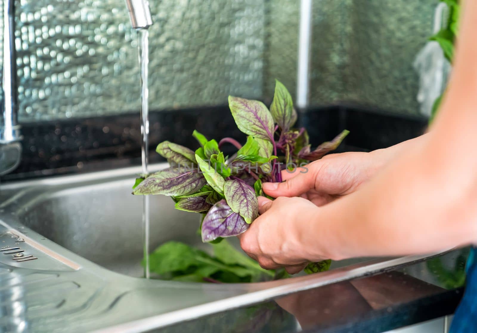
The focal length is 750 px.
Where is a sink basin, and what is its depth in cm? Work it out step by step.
Location: (112, 221)
Opposite edges: (22, 211), (368, 259)
Span in the image = sqrt((368 - 22)^2 + (259 - 211)^2) = 349 px
Real span: about 42.3 cm
Depth = focal length * real span / span in the image = 750 * 42.3 / 349 = 90.9 cm
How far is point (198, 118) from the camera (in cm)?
106.9
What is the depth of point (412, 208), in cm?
50.3
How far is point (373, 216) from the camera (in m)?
0.519
